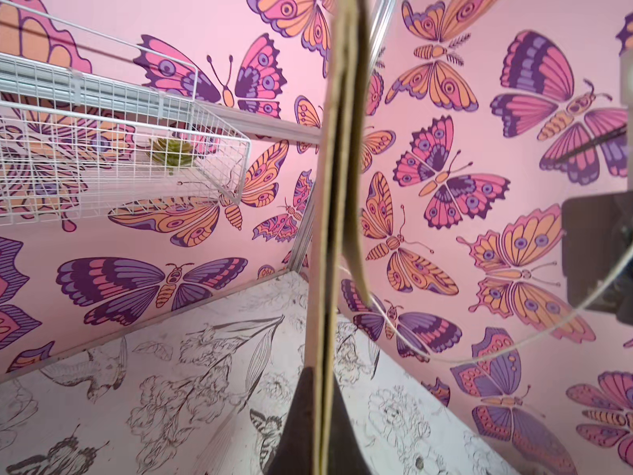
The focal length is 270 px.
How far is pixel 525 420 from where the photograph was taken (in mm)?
564

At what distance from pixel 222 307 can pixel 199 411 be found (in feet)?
0.741

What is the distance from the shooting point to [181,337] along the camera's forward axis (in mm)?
537

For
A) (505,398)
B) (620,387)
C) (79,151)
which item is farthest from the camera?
(505,398)

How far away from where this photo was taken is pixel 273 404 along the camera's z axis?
0.490 meters

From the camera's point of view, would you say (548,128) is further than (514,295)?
No

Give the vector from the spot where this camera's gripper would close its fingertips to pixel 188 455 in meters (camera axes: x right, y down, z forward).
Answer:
(-0.184, 0.244, 0.294)

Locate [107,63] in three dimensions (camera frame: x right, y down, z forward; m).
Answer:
(-0.258, -0.202, 0.329)

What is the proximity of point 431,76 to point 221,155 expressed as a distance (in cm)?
48.1

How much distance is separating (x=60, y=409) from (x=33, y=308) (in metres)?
0.141

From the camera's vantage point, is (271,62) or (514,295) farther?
(514,295)

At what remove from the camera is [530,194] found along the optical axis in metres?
0.503

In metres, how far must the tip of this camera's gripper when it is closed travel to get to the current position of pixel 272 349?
0.532

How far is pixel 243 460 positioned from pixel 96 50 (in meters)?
0.552

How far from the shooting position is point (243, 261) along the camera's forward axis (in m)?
0.707

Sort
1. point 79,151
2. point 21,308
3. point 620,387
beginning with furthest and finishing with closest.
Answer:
point 620,387 > point 21,308 > point 79,151

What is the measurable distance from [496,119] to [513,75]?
7.5 cm

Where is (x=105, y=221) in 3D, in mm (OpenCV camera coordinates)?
(-324, -24, 414)

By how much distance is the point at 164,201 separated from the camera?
0.470m

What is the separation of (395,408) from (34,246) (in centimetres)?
66.8

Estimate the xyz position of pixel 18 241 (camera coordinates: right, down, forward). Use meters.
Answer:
(-0.385, 0.004, 0.348)

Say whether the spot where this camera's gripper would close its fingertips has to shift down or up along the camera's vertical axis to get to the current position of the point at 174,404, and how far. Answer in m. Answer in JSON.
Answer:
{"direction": "down", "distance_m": 0.202}

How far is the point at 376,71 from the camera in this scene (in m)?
0.658

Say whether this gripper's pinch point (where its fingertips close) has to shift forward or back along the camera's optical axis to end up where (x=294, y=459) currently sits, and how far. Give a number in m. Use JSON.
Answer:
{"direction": "back", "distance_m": 0.036}

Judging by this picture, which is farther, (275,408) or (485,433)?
(485,433)

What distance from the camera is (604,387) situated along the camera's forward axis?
480 mm

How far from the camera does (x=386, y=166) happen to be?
26.50 inches
